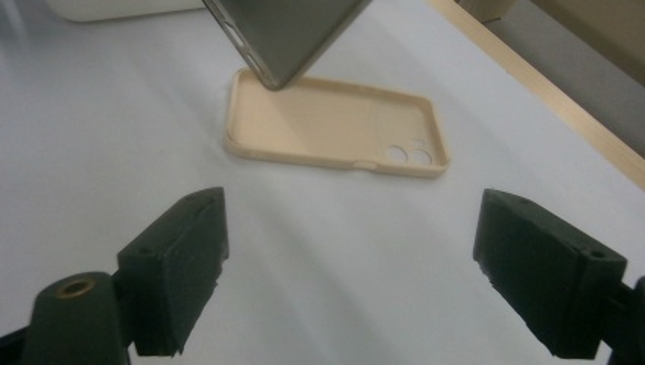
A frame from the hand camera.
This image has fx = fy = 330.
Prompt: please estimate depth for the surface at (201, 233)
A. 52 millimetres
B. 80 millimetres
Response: B. 80 millimetres

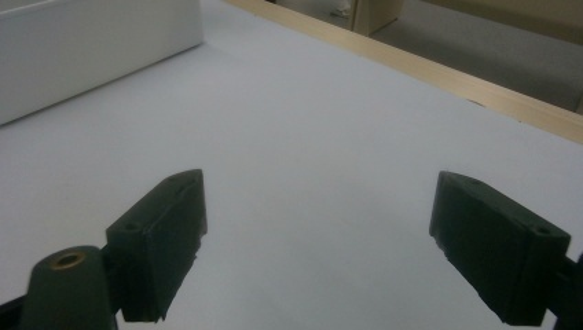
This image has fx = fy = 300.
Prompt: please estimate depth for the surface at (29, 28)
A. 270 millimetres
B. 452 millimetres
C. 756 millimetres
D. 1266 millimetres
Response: A. 270 millimetres

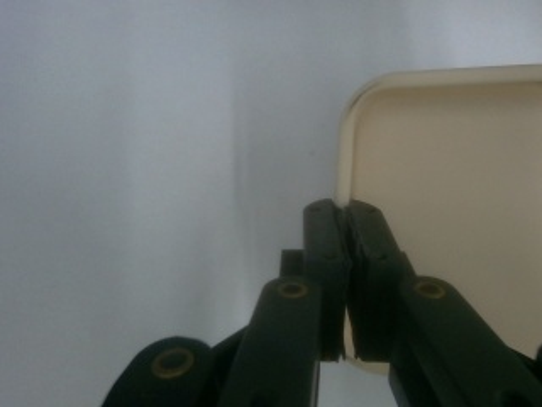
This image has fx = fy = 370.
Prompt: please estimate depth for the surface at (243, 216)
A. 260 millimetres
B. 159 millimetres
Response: B. 159 millimetres

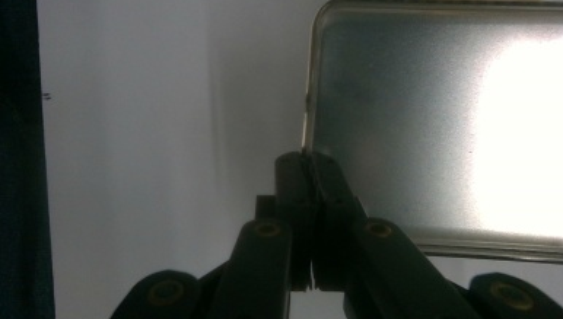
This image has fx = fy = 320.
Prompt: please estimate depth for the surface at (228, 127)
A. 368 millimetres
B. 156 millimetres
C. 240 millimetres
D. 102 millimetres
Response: B. 156 millimetres

